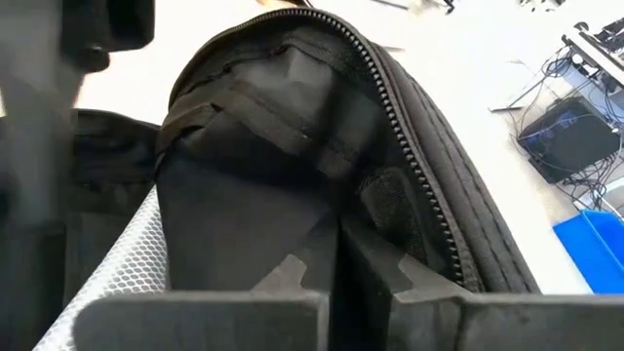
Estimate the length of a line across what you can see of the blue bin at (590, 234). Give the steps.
True size ≈ 48.1 cm
Edge pixels: (588, 211), (588, 285)
Size in the image = 285 − 211 = 74 px
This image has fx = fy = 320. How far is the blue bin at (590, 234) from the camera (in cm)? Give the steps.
Depth = focal length × true size ÷ size in the image = 320 × 48.1 ÷ 74 = 208.0 cm
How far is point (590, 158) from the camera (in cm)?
237.1
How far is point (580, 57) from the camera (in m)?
2.433
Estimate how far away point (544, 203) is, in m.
2.310
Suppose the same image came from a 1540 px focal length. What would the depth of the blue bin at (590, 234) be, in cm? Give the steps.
Depth = focal length × true size ÷ size in the image = 1540 × 48.1 ÷ 74 = 1001.0 cm
